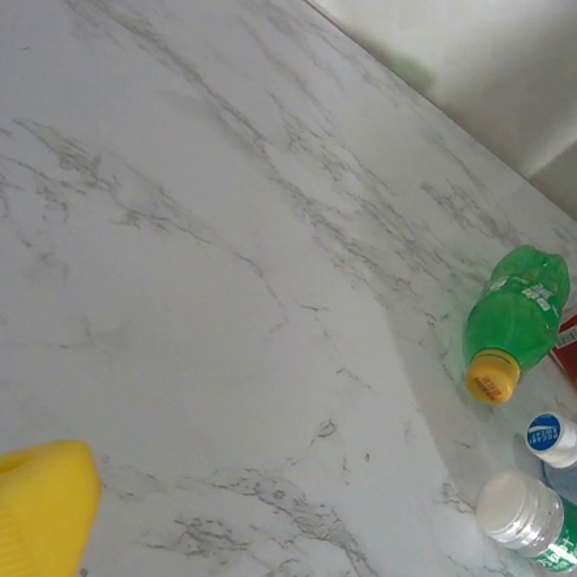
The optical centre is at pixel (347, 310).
Along the camera's axes (x right, y down, z forward), how many inches is the green plastic bottle from the gripper's fingertips in x, in y, and in z? Make each value positive if it lies on that axis's positive side of the fingertips.
=> (4.2, -0.6, 9.5)
